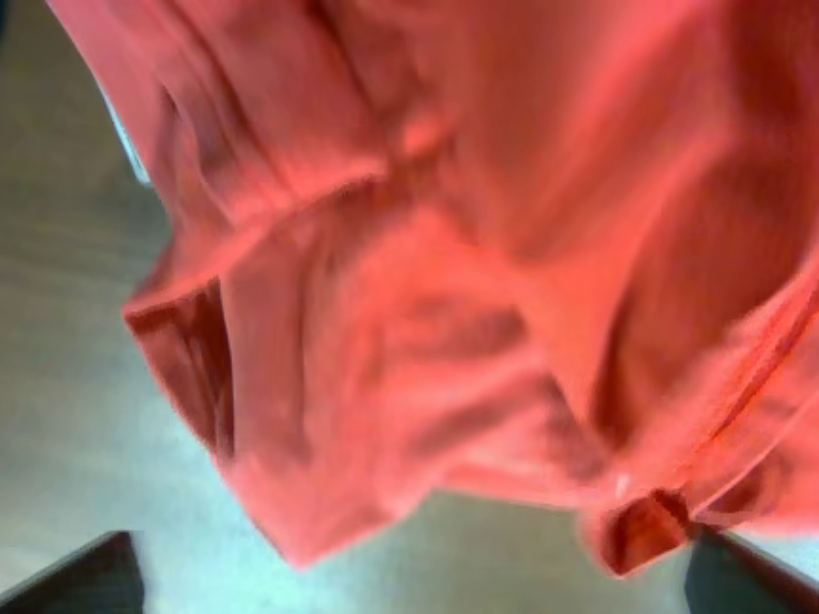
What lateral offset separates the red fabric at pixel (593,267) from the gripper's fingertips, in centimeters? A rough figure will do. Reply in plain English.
Relative to the jaws, the side-to-side position of the red fabric at pixel (593,267) is 4 centimeters right.
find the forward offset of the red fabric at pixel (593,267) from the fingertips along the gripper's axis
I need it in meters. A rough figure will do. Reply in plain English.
The approach-axis offset between the TCP and the red fabric at pixel (593,267) is 0.07 meters.
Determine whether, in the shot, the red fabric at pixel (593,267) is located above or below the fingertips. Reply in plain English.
In the shot, the red fabric at pixel (593,267) is above the fingertips.
